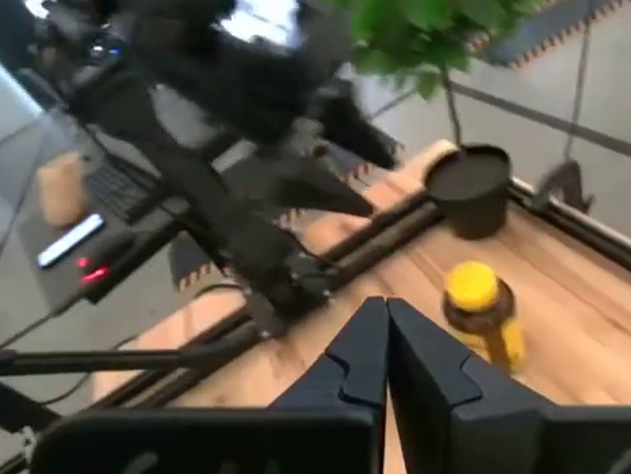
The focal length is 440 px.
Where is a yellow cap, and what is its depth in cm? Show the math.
Pixel: (473, 278)
Edges: (447, 287), (497, 287)
Span in pixels = 497 - 447 = 50 px
Real span ~ 4.6 cm
Depth = focal length * real span / span in pixels = 440 * 4.6 / 50 = 40.5 cm
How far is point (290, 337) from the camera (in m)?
0.643
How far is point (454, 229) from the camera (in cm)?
65.2
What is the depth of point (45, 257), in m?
0.966
